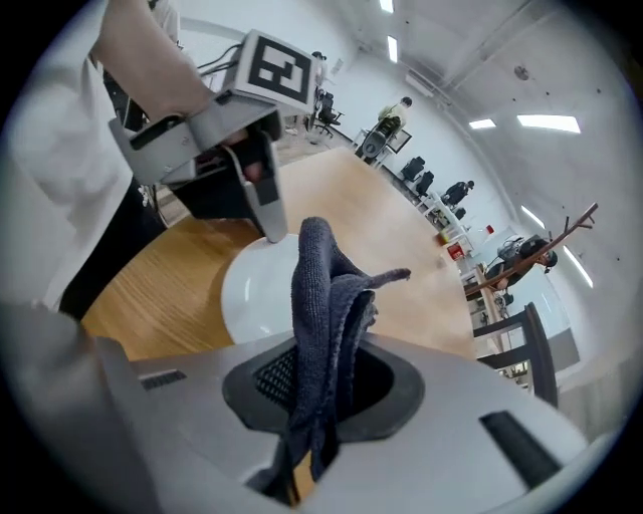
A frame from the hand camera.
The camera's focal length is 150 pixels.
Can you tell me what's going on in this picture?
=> A gripper holds a dark cloth near a white plate on a wooden table, with another hand-held gripper beside it and people in a bright office behind.
What's the 3D distance the cloth located at (324, 290) to the plate located at (252, 290)? I need it in cm.
=> 9.3 cm
Looking at this photo, what's the depth of the plate located at (252, 290)? I need it in cm.
=> 14.1 cm
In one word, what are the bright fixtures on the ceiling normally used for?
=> Lighting
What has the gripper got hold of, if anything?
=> A dark cloth
If I'm looking through this camera, how far away is the cloth located at (324, 290)? I need it in cm.
=> 8.3 cm
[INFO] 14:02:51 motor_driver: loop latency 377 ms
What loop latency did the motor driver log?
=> 377 ms
